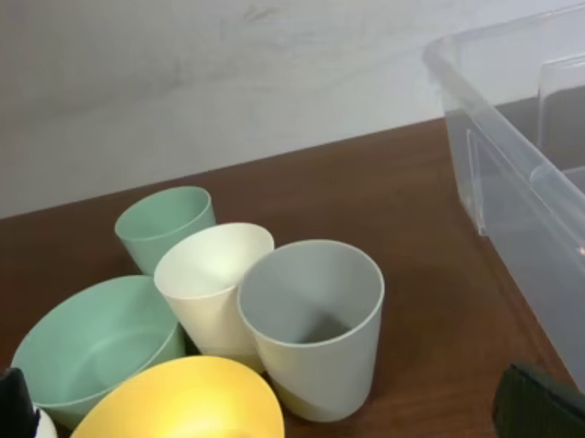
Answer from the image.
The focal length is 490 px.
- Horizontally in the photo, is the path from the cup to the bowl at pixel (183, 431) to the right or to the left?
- left
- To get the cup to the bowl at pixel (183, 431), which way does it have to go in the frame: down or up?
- down
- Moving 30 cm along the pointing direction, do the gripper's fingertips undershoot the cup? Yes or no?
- no
